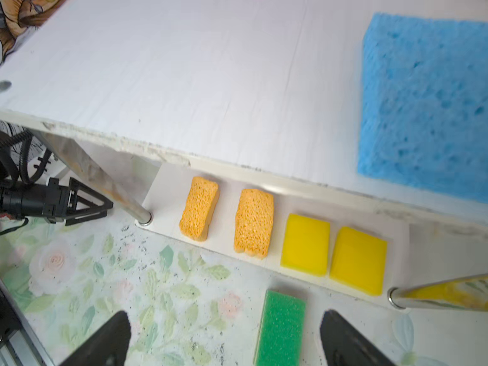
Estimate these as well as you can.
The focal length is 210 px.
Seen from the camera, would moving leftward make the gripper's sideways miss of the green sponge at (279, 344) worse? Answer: yes
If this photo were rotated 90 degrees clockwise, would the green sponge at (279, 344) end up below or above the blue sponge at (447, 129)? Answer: above
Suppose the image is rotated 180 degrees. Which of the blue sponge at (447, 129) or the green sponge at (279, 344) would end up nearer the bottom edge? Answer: the blue sponge
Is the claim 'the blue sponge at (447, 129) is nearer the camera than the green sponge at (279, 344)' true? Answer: yes
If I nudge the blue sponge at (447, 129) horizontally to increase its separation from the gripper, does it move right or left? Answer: right
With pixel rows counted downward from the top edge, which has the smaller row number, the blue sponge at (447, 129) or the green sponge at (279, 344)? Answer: the blue sponge
